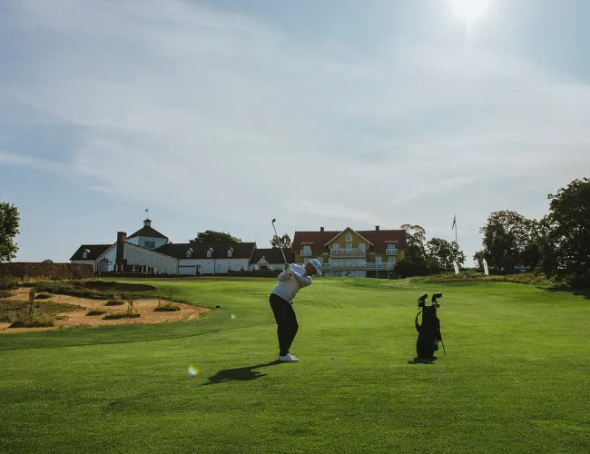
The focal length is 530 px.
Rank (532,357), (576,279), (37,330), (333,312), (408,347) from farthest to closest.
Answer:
(576,279) > (333,312) > (37,330) > (408,347) > (532,357)

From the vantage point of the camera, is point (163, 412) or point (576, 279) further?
point (576, 279)

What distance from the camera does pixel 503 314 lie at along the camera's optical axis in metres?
26.4

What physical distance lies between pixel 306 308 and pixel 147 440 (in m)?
26.3

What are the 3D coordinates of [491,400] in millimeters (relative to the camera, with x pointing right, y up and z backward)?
(2516, -2225, -6805)

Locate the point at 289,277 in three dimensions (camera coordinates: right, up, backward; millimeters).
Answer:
(-125, -1070, -11289)

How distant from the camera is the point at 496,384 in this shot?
7699 mm

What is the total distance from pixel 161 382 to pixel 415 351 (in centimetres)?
590

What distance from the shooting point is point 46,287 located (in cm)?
3988

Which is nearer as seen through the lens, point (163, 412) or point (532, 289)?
point (163, 412)

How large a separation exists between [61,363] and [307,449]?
7177 millimetres

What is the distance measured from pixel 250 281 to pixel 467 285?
86.5 ft

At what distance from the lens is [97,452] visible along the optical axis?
527 centimetres

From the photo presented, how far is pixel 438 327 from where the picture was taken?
11.4m

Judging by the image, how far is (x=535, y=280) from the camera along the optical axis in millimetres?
60625

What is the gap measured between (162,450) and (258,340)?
32.8 ft

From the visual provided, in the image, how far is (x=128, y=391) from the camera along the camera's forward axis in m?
7.59

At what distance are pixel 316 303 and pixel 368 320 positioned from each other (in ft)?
45.6

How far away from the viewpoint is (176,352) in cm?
1232

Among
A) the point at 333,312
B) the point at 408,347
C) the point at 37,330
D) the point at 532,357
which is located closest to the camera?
the point at 532,357

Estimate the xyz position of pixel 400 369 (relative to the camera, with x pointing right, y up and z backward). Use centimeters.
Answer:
(182, -244, -912)

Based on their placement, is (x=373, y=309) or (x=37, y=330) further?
(x=373, y=309)

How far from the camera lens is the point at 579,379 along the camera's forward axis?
787 centimetres
